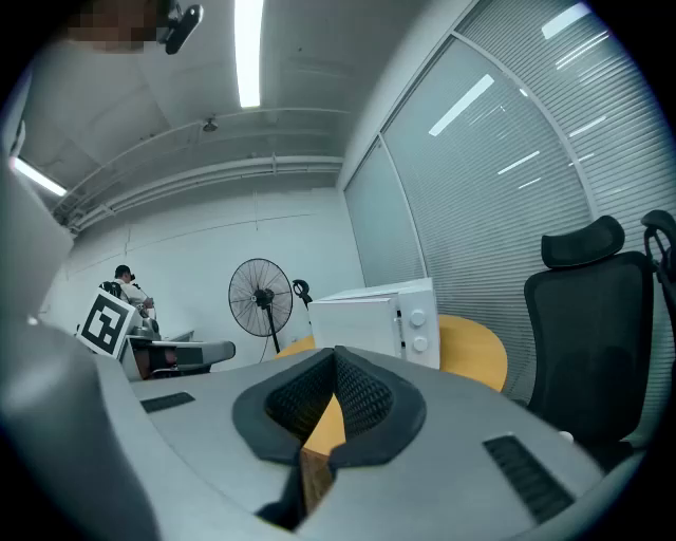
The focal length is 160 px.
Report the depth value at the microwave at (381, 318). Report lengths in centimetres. 38 cm
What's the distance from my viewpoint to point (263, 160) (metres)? 1.71 m
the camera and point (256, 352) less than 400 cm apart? yes
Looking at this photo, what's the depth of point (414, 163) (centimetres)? 102 cm
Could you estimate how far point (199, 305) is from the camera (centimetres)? 175 cm
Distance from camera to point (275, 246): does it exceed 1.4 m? yes
